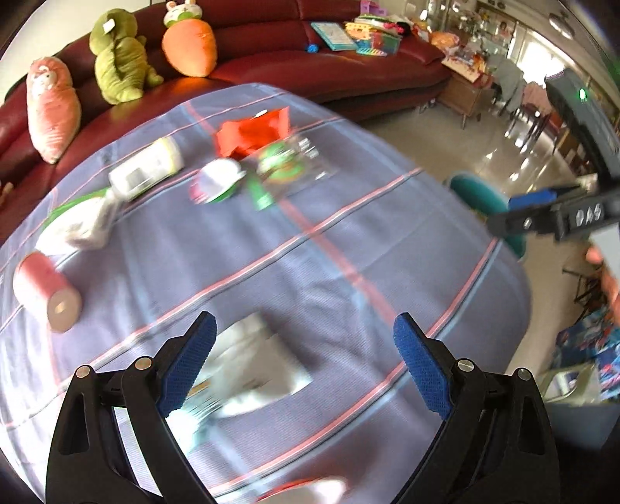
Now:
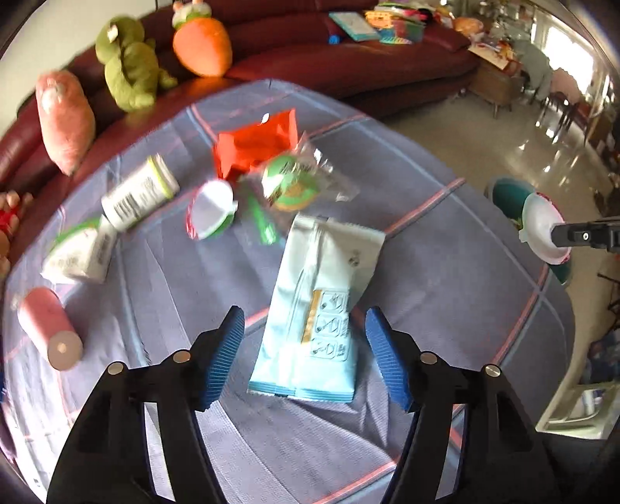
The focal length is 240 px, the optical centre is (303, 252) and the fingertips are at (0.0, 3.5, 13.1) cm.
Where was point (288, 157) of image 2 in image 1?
[281, 144]
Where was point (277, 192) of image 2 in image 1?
[273, 168]
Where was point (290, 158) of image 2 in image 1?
[283, 144]
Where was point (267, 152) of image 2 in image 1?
[263, 140]
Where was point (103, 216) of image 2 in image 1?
[109, 187]
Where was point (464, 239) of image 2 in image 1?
[421, 210]
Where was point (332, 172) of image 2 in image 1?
[315, 157]
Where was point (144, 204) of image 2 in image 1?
[151, 177]
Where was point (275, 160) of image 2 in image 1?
[270, 146]
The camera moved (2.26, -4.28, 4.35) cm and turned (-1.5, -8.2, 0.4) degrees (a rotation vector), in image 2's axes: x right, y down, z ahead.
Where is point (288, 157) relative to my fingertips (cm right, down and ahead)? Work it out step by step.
Match in image 1: (281, 144)
Lens distortion: small
Without the rotation = (281, 144) rotated by (1.5, 8.2, -0.4) degrees = (315, 137)
Parallax in x = 315 - 288 = 27 px
Pixels from centre = 315 - 303 = 12 px
Depth = (focal length * move right - pixels from centre * move ahead) / parallax = (240 * 2.26 - 12 * 4.35) / 27 = (542.4 - 52.2) / 27 = 490.2 / 27 = 18.2 cm
Right of the camera: about -1.2 cm
Down from the camera: about -7.6 cm
From the fingertips = (right, down, depth) - fingertips = (-1.2, -7.6, 18.2) - (0.0, 3.5, 13.1) = (-1.2, -11.1, 5.1) cm
Between the fingers? no
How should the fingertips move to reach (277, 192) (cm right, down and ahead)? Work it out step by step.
Match in image 1: (273, 168)
Lens distortion: small
Without the rotation = (273, 168) rotated by (1.5, 8.2, -0.4) degrees = (307, 162)
Parallax in x = 307 - 277 = 30 px
Pixels from centre = 307 - 303 = 4 px
Depth = (focal length * move right - pixels from centre * move ahead) / parallax = (240 * 2.26 - 4 * 4.35) / 30 = (542.4 - 17.4) / 30 = 525 / 30 = 17.5 cm
Right of the camera = (x - centre x) * depth / focal length = (277 - 303) * 17.5 / 240 = -1.9 cm
Down from the camera = (y - centre y) * depth / focal length = (192 - 252) * 17.5 / 240 = -4.4 cm
From the fingertips = (right, down, depth) - fingertips = (-1.9, -4.4, 17.5) - (0.0, 3.5, 13.1) = (-1.9, -7.9, 4.4) cm
Between the fingers? no
